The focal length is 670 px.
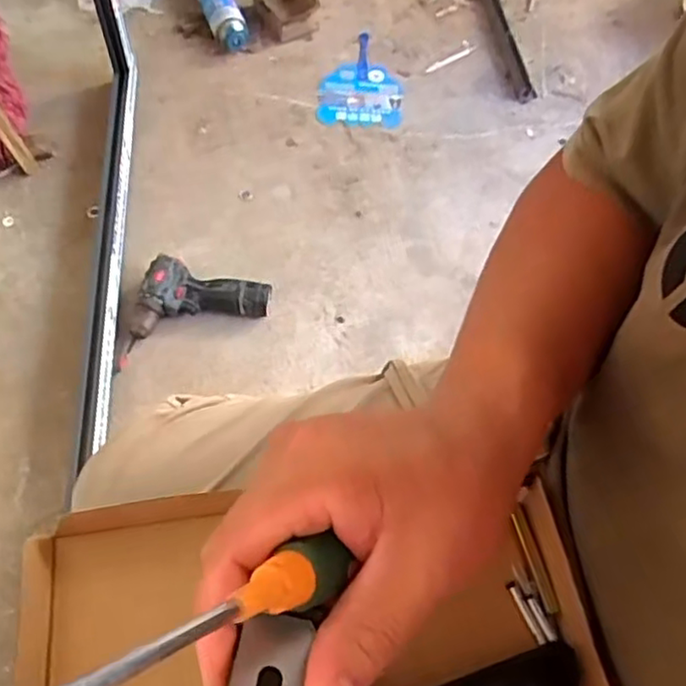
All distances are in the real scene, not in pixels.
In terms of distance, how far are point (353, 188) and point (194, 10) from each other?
2.225ft

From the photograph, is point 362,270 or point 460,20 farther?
point 460,20

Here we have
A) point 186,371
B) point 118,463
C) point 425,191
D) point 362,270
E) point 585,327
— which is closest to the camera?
point 585,327

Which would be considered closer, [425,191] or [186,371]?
[186,371]

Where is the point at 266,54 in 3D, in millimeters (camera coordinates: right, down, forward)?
(-170, -628, 1463)

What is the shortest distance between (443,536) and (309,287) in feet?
2.913

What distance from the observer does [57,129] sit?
50.89 inches

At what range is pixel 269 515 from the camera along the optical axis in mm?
241

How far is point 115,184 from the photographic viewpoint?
116.5 cm

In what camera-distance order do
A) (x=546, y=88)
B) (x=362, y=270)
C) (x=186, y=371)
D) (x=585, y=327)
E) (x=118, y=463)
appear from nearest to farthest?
(x=585, y=327), (x=118, y=463), (x=186, y=371), (x=362, y=270), (x=546, y=88)

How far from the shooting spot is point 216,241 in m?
1.161

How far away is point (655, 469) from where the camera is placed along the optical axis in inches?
13.42

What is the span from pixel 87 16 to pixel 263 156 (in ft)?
2.154

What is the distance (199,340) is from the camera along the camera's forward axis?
1049 millimetres

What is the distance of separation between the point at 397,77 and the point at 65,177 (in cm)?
72.7

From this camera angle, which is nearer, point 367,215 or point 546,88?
point 367,215

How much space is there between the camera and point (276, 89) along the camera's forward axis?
1418 millimetres

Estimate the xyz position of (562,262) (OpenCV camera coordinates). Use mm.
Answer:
(114, -42, 363)

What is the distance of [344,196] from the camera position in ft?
4.056

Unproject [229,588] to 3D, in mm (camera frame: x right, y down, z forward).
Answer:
(-40, 87, 235)

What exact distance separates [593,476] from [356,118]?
112.5 cm

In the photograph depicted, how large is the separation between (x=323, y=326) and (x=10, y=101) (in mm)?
742

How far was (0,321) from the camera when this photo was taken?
1.072 metres
